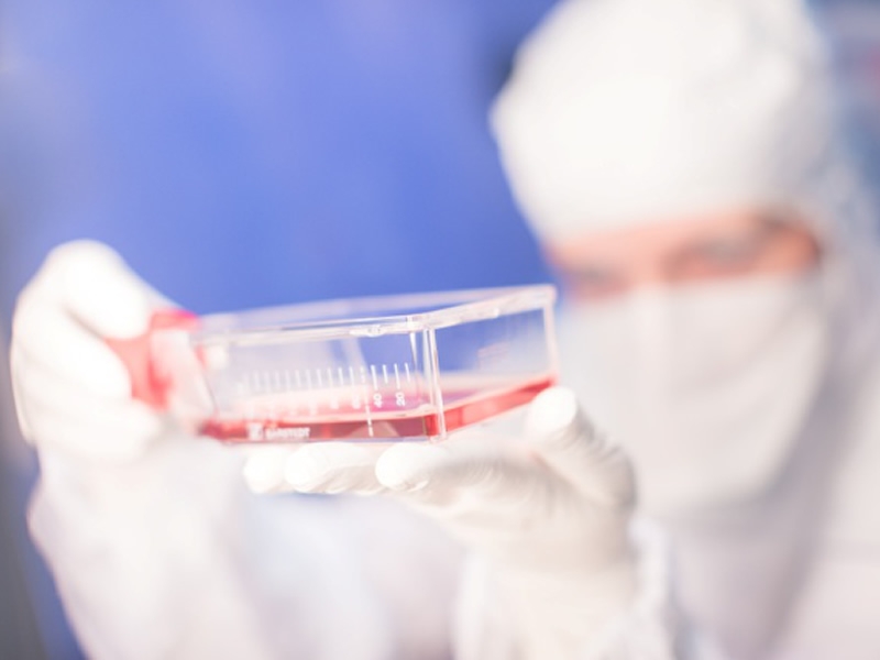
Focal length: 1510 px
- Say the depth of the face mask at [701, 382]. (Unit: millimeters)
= 857
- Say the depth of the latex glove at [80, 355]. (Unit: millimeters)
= 650
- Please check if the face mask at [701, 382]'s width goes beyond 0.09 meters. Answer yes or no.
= Yes
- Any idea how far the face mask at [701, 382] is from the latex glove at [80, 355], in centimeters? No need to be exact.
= 37
